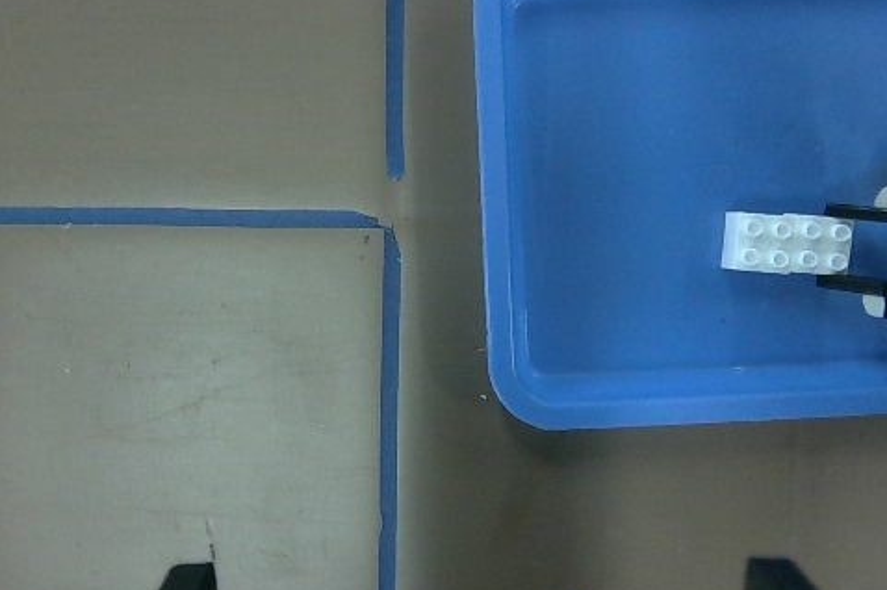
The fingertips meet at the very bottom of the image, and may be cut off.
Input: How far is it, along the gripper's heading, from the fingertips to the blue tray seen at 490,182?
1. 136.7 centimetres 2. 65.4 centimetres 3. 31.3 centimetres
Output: 3. 31.3 centimetres
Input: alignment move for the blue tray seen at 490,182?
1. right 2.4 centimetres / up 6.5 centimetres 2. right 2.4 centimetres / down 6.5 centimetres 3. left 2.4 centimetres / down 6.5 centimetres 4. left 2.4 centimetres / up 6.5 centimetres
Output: 1. right 2.4 centimetres / up 6.5 centimetres
